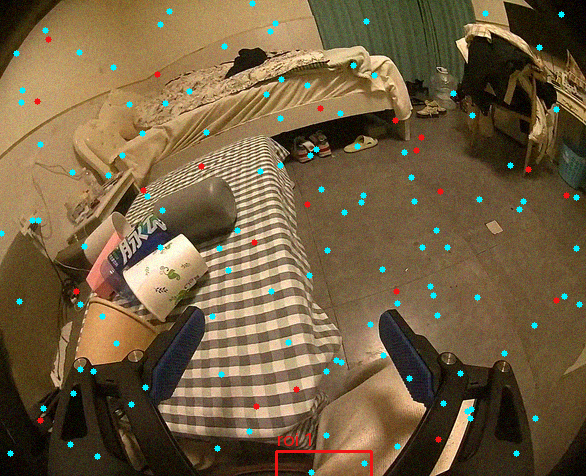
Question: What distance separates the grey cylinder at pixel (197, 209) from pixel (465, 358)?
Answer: Around 30.5 inches.

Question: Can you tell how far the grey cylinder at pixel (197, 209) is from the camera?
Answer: About 10.0 inches.

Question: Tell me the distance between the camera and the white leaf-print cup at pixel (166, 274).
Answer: The white leaf-print cup at pixel (166, 274) sits about 7.8 inches away.

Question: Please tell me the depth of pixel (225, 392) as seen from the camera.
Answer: That's 6.1 inches.

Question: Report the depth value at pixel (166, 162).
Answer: Somewhere near 46.5 inches.

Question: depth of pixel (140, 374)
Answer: The depth is 2.2 inches.

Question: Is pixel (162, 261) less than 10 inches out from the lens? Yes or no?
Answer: Yes

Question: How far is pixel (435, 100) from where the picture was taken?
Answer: Roughly 60.2 inches.

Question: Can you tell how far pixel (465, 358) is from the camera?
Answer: 18.5 inches from the camera.

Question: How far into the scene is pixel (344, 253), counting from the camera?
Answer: About 33.4 inches.

